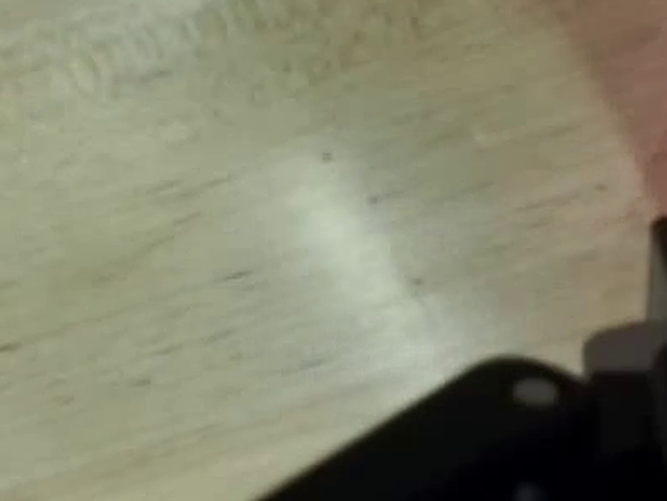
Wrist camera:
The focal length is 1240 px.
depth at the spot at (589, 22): 20 cm
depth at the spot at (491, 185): 22 cm
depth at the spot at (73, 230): 22 cm
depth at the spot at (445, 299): 22 cm
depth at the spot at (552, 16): 20 cm
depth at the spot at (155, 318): 23 cm
